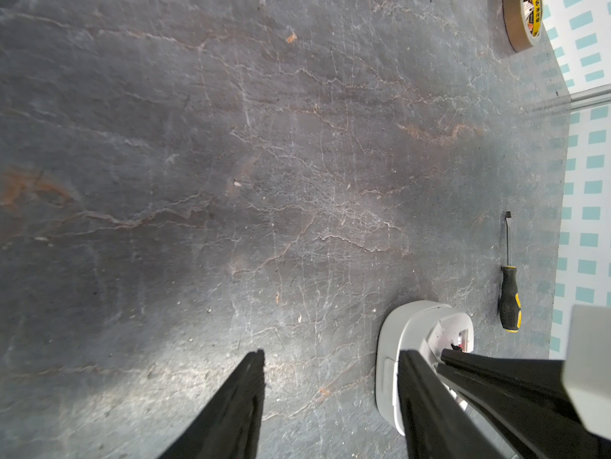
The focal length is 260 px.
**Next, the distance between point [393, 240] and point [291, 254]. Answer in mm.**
98 mm

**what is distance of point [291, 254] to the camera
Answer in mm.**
159 mm

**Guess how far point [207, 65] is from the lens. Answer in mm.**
128 mm

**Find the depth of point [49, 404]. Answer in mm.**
107 mm

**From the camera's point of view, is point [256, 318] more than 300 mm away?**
No

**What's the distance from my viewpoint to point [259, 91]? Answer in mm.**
143 mm

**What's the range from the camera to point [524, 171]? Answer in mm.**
388 mm

